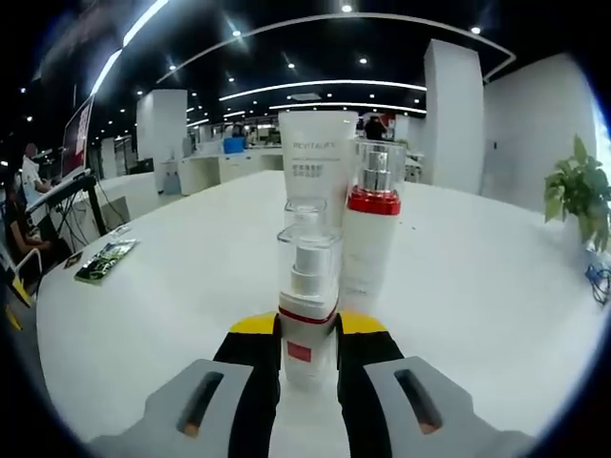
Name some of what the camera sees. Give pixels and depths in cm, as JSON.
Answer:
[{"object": "small pump bottle", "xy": [307, 311], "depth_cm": 8.7}, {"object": "white tube", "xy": [317, 157], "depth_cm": 13.9}, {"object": "red collar", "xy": [373, 201], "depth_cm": 12.4}]

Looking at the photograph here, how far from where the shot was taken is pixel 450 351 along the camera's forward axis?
4.95 inches

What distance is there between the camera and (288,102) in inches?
199.12

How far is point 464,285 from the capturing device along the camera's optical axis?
0.677ft

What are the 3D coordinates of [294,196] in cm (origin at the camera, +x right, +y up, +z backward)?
(-1.0, 2.2, -15.2)

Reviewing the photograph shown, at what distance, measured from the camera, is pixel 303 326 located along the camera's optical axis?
0.09 m

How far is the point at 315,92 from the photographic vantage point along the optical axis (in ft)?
15.89

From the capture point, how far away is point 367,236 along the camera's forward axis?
129 mm

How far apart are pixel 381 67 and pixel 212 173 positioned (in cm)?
413.1

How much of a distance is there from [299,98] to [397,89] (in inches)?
109.22

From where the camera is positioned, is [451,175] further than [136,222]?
Yes

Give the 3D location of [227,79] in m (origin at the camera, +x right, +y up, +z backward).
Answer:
(-1.942, 3.570, -3.714)

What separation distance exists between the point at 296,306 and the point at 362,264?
2.62 inches

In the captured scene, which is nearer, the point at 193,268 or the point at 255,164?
the point at 193,268

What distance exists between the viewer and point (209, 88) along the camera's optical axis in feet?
12.89

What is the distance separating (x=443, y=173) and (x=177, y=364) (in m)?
2.73

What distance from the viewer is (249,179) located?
0.84 m

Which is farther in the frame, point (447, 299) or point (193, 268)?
point (193, 268)
